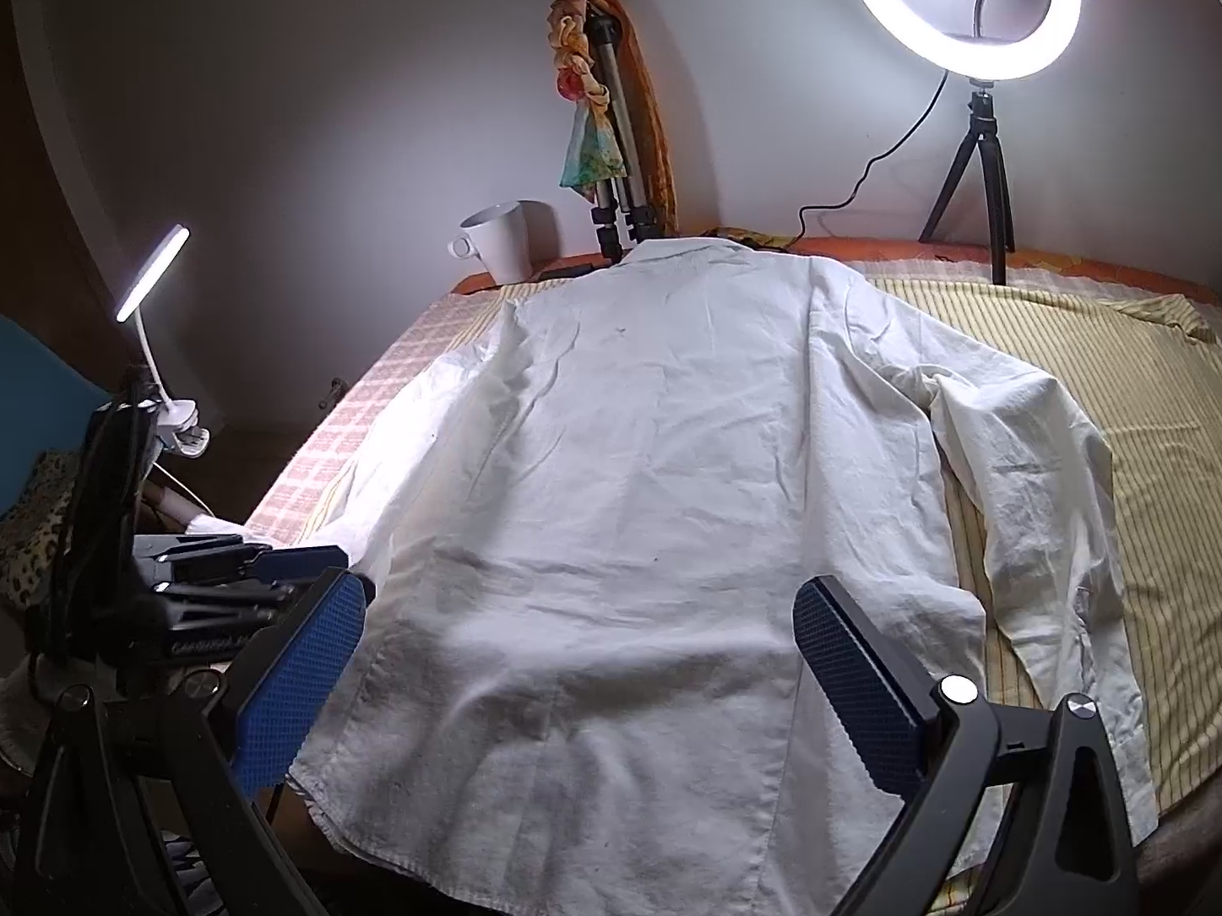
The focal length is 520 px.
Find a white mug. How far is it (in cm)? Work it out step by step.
Location: (494, 235)
Edge pixels: (450, 253), (527, 240)
Size in the image = sqrt((527 - 450)**2 + (253 - 240)**2) = 78 px
Real size ~ 10.1 cm
Distance from the camera = focal length * real size / size in the image = 520 * 10.1 / 78 = 67.3 cm
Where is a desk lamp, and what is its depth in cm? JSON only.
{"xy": [180, 430], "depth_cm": 55.1}
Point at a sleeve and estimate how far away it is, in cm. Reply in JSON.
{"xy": [1010, 403], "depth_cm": 23.0}
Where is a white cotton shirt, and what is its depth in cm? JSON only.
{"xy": [578, 723], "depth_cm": 22.1}
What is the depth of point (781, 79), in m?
0.441
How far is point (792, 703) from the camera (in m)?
0.200
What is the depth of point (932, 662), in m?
0.181
